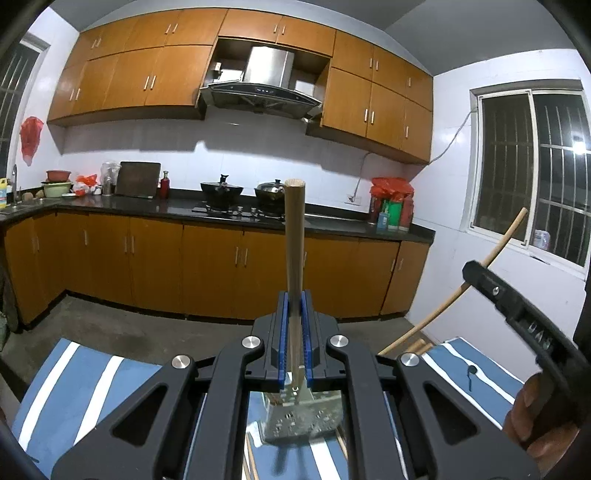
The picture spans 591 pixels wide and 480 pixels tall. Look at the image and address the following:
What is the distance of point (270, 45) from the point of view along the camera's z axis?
1.278 meters

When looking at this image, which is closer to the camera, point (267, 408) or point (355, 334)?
point (267, 408)

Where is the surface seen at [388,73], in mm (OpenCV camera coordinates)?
(831, -1478, 1506)

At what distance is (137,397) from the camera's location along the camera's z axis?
1.65 inches

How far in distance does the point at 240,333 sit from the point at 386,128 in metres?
1.967

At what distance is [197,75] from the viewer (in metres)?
1.206

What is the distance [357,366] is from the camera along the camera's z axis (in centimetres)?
6.3

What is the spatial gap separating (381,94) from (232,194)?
58.65 inches

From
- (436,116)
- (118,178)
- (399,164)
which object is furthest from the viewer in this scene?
(399,164)

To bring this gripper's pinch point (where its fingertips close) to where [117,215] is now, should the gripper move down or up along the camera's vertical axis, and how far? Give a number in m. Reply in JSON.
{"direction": "up", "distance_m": 0.189}

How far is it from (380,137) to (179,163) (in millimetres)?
1697

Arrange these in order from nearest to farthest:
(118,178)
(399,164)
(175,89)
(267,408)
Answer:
(267,408) < (175,89) < (118,178) < (399,164)

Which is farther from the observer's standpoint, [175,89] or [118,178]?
[118,178]

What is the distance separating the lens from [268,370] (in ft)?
0.216

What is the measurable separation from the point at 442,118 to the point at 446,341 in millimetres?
2007

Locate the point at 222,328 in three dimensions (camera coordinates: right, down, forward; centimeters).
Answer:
(-51.8, 63.3, 148.8)

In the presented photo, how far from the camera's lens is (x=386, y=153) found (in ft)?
6.474

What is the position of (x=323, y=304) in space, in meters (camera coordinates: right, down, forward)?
(0.219, 0.487, 1.669)

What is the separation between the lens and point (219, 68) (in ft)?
4.810

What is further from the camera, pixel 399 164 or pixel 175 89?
pixel 399 164

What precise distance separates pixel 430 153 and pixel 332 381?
7.659ft

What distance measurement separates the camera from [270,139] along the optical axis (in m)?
1.822

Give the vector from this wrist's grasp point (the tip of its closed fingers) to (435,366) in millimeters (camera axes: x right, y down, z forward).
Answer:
(401, 327, 354)

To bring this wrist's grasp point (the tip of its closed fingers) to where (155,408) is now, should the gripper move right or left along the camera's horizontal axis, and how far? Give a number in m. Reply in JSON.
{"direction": "left", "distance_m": 0.041}

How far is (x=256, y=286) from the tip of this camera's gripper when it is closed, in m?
1.425

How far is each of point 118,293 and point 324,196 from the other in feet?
6.303

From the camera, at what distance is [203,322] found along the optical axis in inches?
58.98
